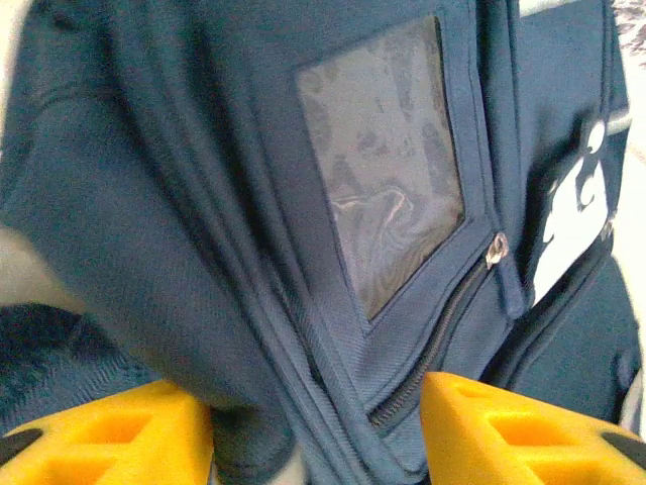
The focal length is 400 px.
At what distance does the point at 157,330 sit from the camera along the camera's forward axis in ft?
0.226

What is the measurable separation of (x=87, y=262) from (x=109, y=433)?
32 millimetres

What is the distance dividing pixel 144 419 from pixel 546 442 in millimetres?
71

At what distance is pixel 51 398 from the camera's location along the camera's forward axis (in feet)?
0.346

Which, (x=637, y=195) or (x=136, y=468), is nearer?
(x=136, y=468)

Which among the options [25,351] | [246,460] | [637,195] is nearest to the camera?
[246,460]

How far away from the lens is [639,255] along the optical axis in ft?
1.568

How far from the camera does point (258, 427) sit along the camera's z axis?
0.075 meters

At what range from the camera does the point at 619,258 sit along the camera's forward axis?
44.6cm

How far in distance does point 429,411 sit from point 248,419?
0.040 m

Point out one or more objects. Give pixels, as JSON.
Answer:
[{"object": "bag", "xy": [202, 202]}, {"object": "clear window pocket", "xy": [384, 162]}]

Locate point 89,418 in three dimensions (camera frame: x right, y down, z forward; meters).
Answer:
(-0.040, 0.030, 0.068)

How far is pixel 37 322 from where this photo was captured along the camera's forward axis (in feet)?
0.353

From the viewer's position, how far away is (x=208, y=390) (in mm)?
71

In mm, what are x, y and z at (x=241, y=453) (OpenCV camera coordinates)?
(-14, 40, 75)

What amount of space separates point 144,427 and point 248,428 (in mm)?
19

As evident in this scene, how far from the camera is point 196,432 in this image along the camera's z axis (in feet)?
0.257

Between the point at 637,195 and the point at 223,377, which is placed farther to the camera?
the point at 637,195
